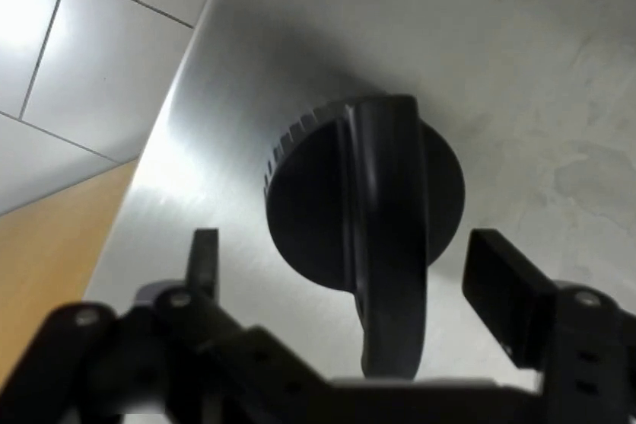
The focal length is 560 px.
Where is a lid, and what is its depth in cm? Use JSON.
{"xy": [389, 224], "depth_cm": 14.9}
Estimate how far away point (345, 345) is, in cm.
24.9
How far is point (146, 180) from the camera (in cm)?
21.7
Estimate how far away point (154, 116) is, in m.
1.150
